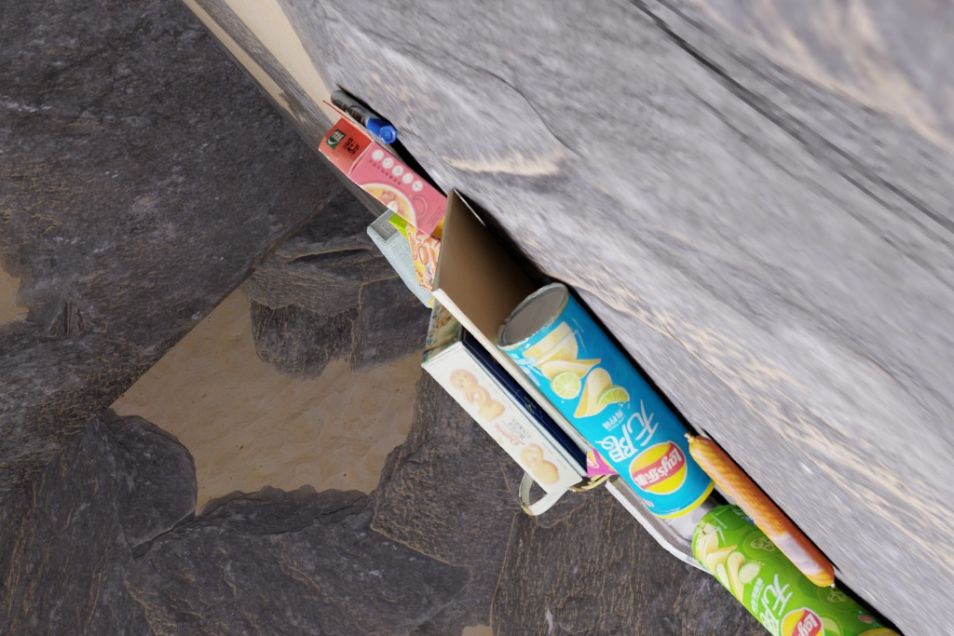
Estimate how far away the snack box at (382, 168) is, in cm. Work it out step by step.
Edges: (327, 131), (442, 224)
Real size across the view ≈ 14.5 cm
Size in the image = sqrt((442 - 327)^2 + (224 - 131)^2) = 148 px
Focal length ≈ 850 px
Distance from the camera = focal length * real size / size in the image = 850 * 14.5 / 148 = 83.3 cm
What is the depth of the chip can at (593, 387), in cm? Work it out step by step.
Edges: (520, 302), (704, 502)
Real size across the view ≈ 21.8 cm
Size in the image = sqrt((704 - 520)^2 + (502 - 302)^2) = 272 px
Distance from the camera = focal length * real size / size in the image = 850 * 21.8 / 272 = 68.1 cm
